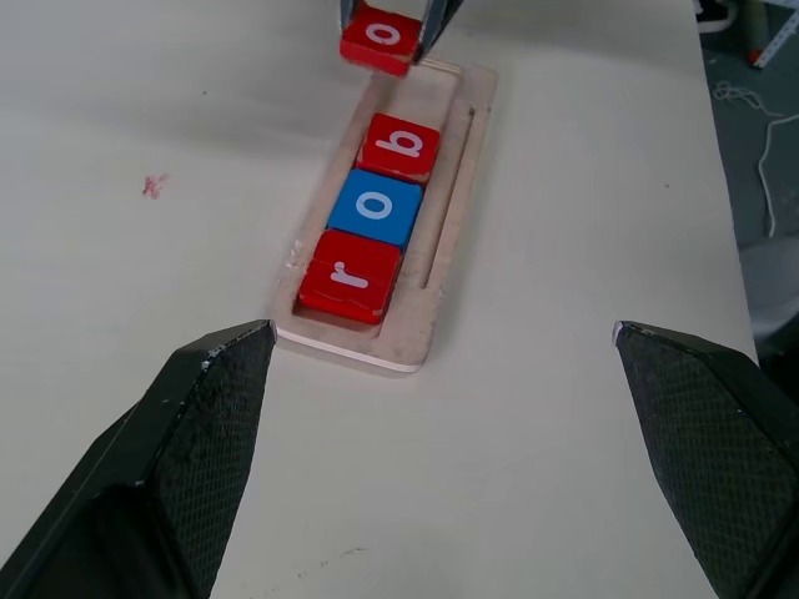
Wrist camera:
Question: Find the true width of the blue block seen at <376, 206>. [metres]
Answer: About 0.032 m

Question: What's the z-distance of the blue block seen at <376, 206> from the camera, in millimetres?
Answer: About 198 mm

